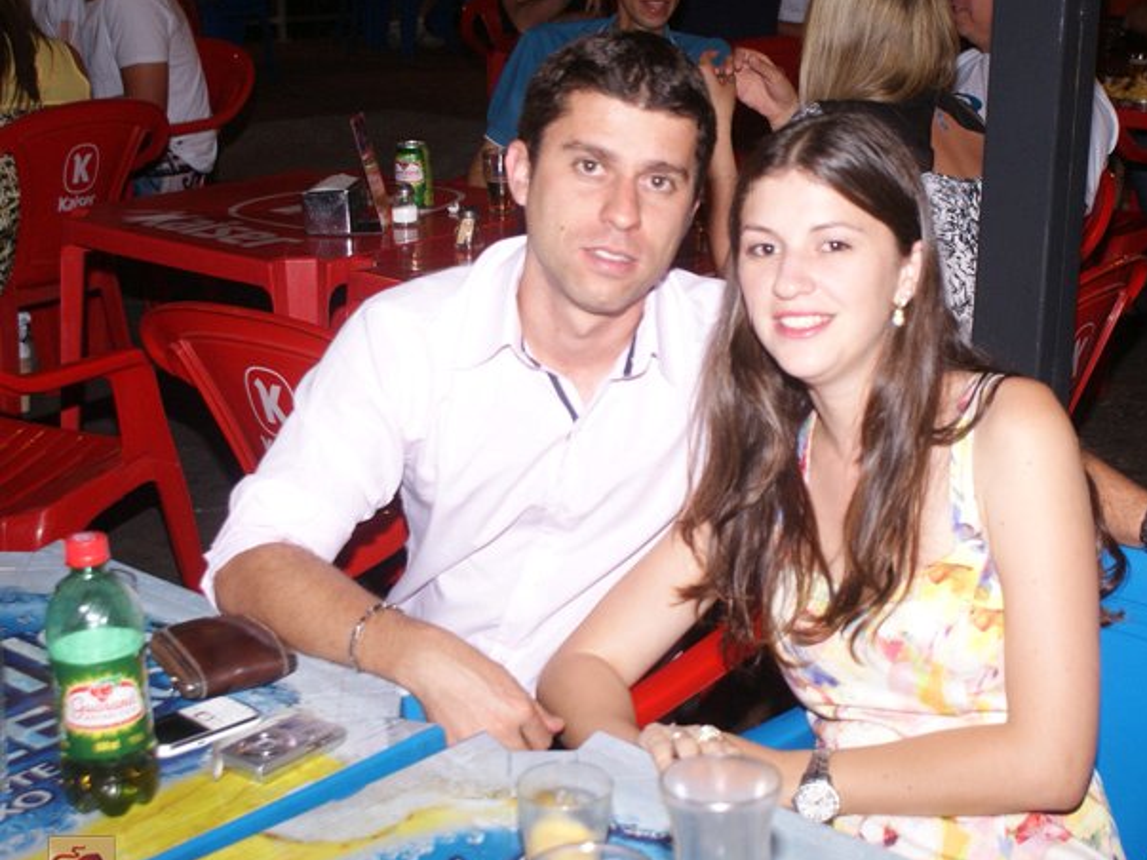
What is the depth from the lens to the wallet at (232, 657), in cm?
157.9
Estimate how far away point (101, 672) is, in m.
1.294
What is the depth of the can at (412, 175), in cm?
345.0
